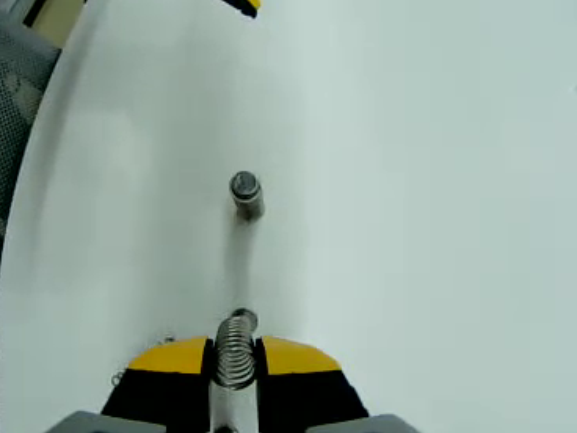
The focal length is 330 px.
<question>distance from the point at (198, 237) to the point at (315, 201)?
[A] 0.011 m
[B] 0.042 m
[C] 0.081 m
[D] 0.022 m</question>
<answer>C</answer>
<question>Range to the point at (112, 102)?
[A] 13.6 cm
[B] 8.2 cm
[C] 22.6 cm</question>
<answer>C</answer>
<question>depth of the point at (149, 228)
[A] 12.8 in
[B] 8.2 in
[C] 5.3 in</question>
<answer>B</answer>
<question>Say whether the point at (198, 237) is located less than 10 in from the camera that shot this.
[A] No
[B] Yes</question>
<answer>B</answer>
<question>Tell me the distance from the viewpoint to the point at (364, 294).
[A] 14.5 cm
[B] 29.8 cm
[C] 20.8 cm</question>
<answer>C</answer>
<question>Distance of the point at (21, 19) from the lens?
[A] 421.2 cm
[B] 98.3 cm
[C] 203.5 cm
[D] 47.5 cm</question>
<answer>B</answer>
